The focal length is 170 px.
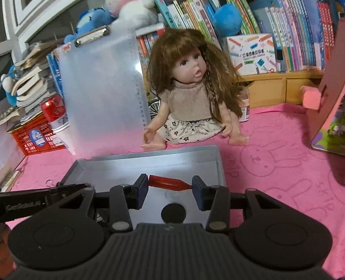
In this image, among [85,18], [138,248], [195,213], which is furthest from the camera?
[85,18]

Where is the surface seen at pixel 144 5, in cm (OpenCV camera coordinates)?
(-7.2, -35.3, 32.5)

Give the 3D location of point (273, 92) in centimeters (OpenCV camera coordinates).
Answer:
(25.1, -11.6, 34.4)

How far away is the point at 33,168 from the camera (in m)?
0.419

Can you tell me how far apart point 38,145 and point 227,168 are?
26.23 inches

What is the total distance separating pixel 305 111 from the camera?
31.0cm

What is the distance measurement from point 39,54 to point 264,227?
0.568 metres

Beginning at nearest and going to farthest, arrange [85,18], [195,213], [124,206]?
[124,206] < [195,213] < [85,18]

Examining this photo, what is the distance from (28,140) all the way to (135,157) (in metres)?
0.557

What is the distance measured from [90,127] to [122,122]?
3.59 inches

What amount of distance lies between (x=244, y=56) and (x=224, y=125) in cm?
18.6

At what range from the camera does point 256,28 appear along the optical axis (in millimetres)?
319

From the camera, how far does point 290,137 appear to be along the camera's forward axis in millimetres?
270

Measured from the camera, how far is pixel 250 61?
0.324 metres

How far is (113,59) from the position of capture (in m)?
0.340

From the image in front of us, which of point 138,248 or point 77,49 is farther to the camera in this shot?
point 77,49

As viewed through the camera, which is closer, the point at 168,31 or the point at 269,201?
the point at 269,201

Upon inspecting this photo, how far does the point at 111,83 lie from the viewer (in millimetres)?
354

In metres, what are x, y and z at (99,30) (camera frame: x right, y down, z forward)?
(-0.177, -0.268, 0.310)

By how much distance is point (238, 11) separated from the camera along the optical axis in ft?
0.869

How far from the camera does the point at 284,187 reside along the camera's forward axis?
0.196m

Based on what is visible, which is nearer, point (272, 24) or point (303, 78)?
point (272, 24)

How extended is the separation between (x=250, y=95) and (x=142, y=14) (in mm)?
337
